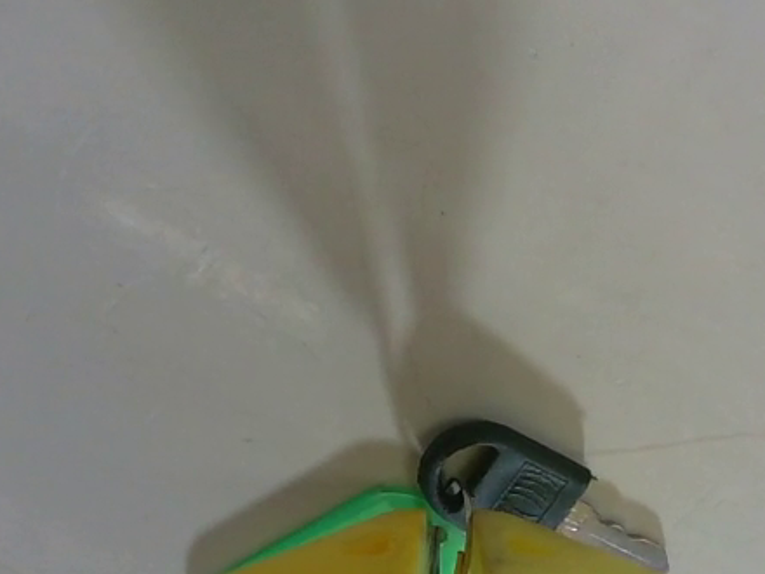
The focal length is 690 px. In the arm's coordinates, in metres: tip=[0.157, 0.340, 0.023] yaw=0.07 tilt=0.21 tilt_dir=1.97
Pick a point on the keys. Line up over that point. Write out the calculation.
Keys: pixel (496, 482)
Where the gripper would land: (452, 518)
Offset right in the picture ≈ 0.006 m
Offset up in the picture ≈ 0.006 m
Picture right, in the arm's axes = (cos(yaw), sin(yaw)) = (cos(0.07), sin(0.07)) = (0.998, 0.070)
Picture up, in the arm's axes = (-sin(yaw), cos(yaw)) = (-0.070, 0.998)
Move = offset right × picture right + offset up × picture up = 0.006 × (0.998, 0.070) + 0.006 × (-0.070, 0.998) = (0.006, 0.006) m
Target = tip + move = (0.157, 0.340) + (0.006, 0.006) = (0.163, 0.346) m
Length of the move = √(0.006² + 0.006²) = 0.008 m
Lined up already (within 0.02 m)? 0.008 < 0.02, so yes
